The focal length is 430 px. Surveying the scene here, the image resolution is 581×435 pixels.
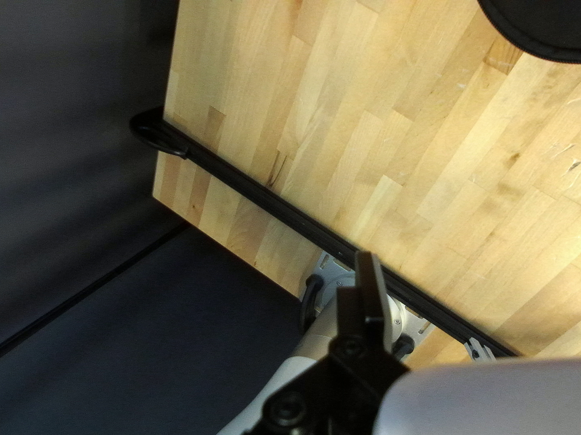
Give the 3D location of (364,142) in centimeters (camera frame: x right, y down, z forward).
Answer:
(8.9, -8.9, 50.3)

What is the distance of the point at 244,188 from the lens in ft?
2.005

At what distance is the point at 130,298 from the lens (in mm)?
986

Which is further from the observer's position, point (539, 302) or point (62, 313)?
point (62, 313)

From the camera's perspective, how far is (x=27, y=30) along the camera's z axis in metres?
0.584

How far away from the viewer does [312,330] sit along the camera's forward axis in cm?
50.6

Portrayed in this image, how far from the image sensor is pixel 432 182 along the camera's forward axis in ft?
1.571

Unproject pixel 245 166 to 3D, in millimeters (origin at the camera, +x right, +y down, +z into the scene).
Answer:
(-64, -73, 617)

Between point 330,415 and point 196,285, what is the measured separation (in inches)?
39.53

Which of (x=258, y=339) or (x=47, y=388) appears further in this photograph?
(x=258, y=339)

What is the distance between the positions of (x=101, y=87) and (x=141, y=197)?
0.295m

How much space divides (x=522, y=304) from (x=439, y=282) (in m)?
0.100

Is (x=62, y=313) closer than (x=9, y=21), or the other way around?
(x=9, y=21)

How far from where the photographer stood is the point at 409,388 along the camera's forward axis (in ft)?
0.240

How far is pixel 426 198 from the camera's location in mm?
492

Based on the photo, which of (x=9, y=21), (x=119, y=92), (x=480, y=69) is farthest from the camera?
(x=119, y=92)

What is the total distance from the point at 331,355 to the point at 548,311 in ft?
1.570

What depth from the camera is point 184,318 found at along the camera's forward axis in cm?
99.5

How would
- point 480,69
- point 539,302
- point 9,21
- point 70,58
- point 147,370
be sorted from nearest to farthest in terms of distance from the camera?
point 480,69, point 539,302, point 9,21, point 70,58, point 147,370

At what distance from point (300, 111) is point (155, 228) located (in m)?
0.663

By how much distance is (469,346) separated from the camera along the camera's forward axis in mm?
528

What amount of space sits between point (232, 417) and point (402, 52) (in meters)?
0.773

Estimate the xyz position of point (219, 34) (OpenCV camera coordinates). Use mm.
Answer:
(-86, -227, 540)
